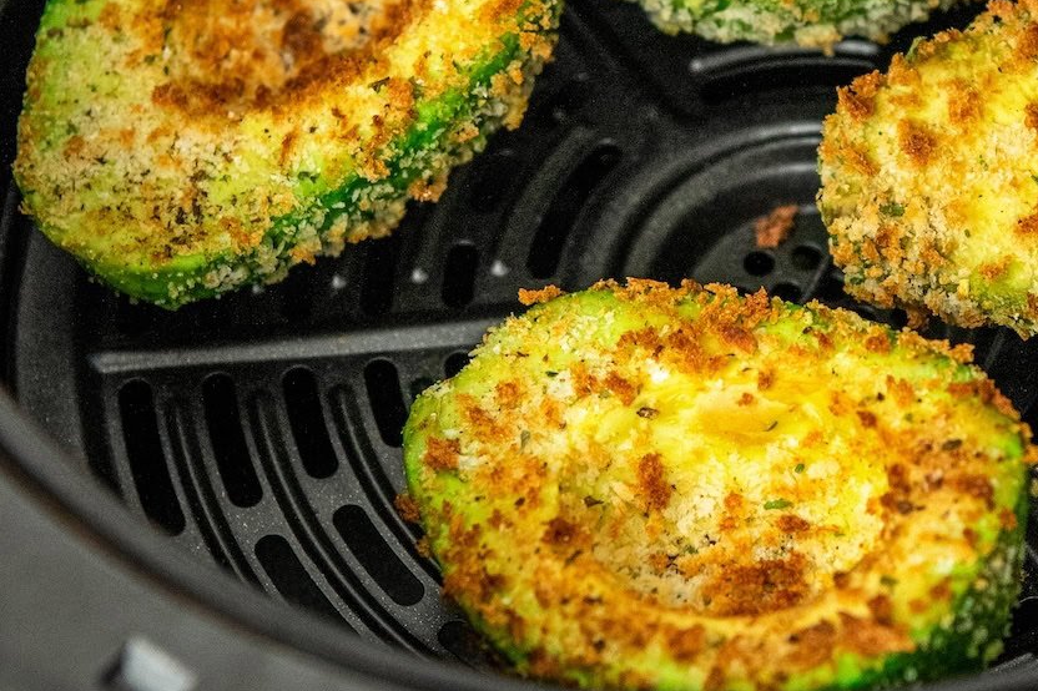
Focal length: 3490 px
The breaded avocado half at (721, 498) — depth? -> About 482 millimeters.
